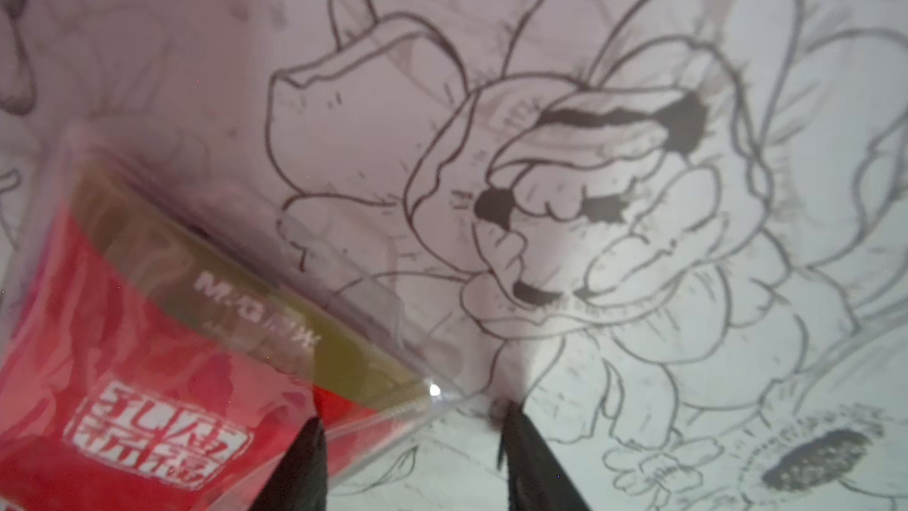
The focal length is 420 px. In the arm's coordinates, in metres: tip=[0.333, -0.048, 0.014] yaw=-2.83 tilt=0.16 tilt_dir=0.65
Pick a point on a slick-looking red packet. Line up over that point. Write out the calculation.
Slick-looking red packet: pixel (162, 368)
Spot straight below the gripper: (412, 424)
Offset right in the image ~ -0.054 m
Offset up in the image ~ 0.015 m
Image right, in the arm's axes = (cos(yaw), sin(yaw)) = (cos(-2.83), sin(-2.83)) = (-0.952, -0.307)
Image up, in the arm's axes = (-sin(yaw), cos(yaw)) = (0.307, -0.952)
Move = offset right * image right + offset up * image up = -0.054 * (-0.952, -0.307) + 0.015 * (0.307, -0.952) = (0.056, 0.002) m
Target = tip + move = (0.333, -0.048) + (0.056, 0.002) = (0.389, -0.046) m
Length of the move = sqrt(0.056**2 + 0.002**2) = 0.056 m
Lined up before moving (within 0.02 m)? 0.056 >= 0.02, so no
